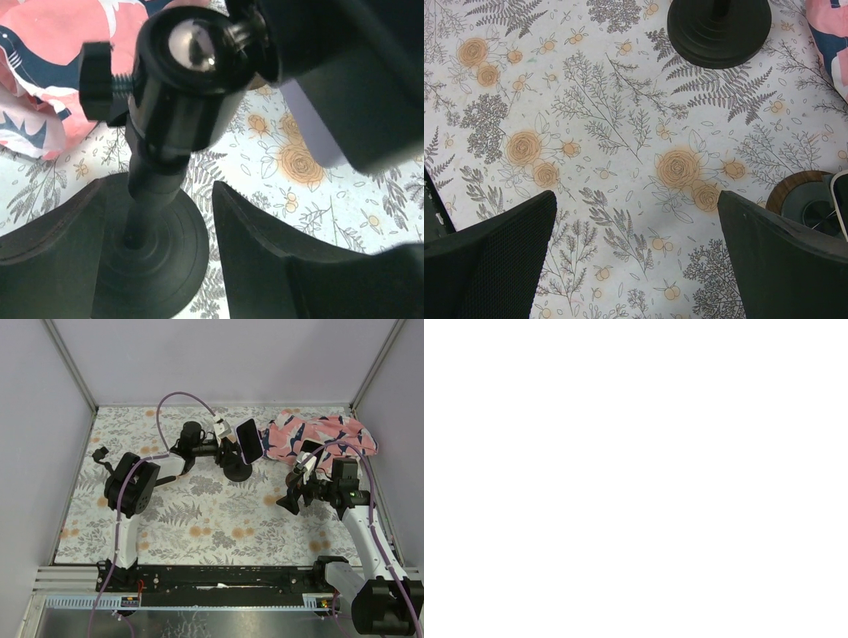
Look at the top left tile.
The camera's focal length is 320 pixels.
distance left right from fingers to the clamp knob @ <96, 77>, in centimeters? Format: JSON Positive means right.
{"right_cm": -1.7}

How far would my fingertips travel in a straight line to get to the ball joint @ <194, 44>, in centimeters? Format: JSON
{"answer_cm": 8.6}

